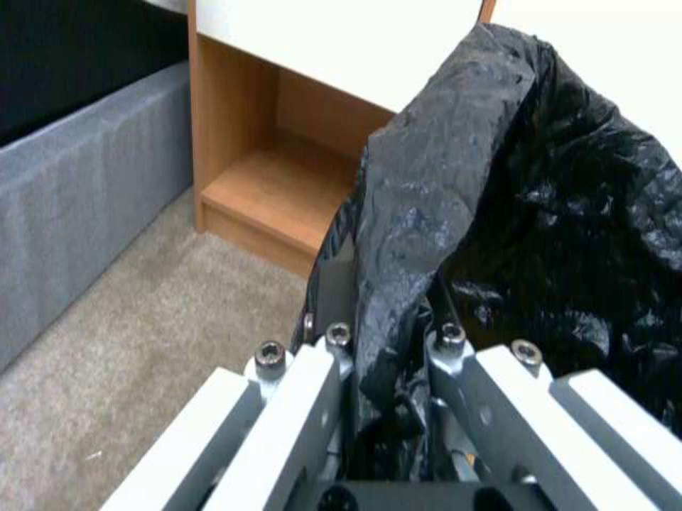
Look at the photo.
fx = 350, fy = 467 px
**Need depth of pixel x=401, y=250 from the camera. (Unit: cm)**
10.2 cm

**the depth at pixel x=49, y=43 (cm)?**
41.1 cm

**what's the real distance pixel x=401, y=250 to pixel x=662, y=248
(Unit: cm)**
16.1 cm

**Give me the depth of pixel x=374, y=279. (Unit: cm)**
10.0 cm

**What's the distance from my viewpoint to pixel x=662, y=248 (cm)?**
17.3 cm

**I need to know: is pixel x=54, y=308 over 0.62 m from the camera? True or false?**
false

